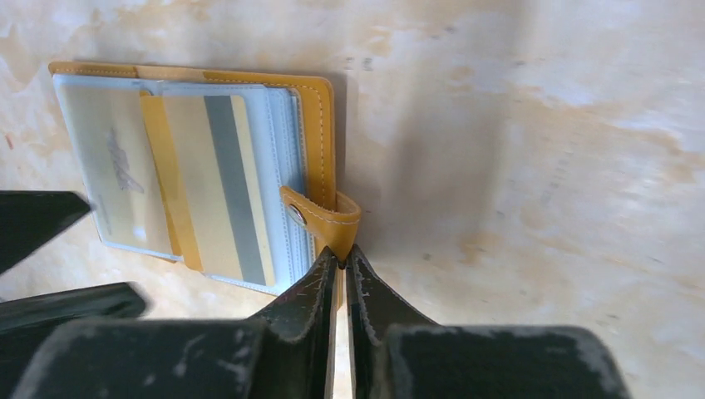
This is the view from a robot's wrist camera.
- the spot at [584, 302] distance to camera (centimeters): 11.9
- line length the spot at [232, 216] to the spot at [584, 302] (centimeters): 14.0
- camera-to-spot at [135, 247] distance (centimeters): 20.0
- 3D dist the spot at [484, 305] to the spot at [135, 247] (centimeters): 18.4
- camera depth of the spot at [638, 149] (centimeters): 9.8
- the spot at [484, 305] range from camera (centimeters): 13.5
